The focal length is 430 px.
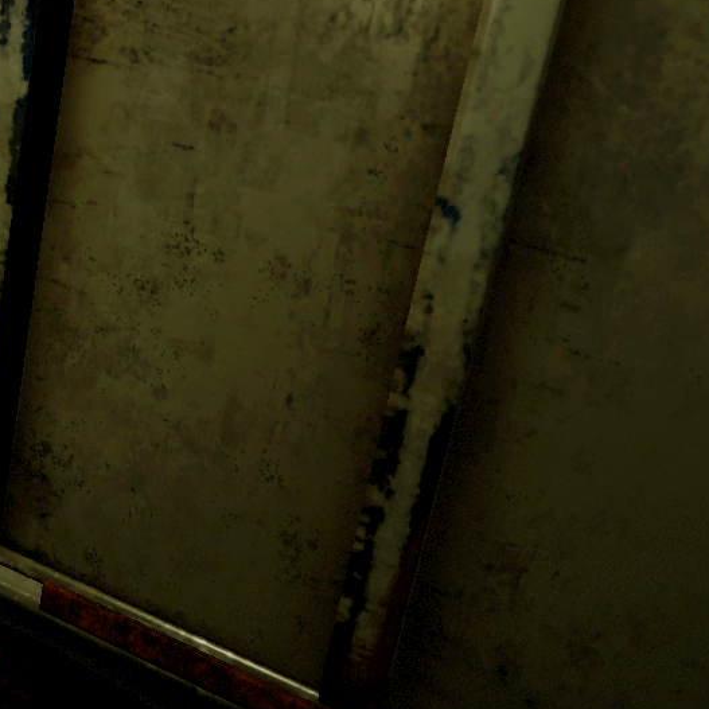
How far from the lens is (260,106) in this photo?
965 millimetres

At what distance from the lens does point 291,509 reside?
3.43ft

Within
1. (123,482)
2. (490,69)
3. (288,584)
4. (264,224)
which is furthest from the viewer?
(123,482)

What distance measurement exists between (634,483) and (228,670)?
1.04 m

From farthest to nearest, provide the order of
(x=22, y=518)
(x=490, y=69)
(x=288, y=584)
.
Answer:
(x=22, y=518), (x=288, y=584), (x=490, y=69)

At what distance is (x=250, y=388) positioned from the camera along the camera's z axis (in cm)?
104

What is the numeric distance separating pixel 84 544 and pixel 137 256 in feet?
2.61

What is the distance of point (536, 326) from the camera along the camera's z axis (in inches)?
33.3

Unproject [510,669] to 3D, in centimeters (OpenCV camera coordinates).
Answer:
(34, 67, 93)

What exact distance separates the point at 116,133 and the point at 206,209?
32 centimetres

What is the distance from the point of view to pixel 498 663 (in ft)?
3.09

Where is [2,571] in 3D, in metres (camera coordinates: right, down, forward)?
(-1.01, 0.62, 1.33)

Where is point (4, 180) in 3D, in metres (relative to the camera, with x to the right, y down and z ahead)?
(-0.86, -0.43, 1.09)

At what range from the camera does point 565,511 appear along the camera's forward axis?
87cm

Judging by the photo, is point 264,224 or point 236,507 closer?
point 264,224

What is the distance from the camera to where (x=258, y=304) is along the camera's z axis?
40.0 inches

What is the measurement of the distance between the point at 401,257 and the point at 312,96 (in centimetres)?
41

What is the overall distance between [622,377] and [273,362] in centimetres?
74

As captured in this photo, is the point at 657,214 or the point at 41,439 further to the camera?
the point at 41,439

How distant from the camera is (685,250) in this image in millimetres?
758

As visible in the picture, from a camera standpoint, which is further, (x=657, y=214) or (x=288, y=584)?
(x=288, y=584)

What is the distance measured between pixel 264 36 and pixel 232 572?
1.26 metres

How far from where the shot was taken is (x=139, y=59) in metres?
1.04
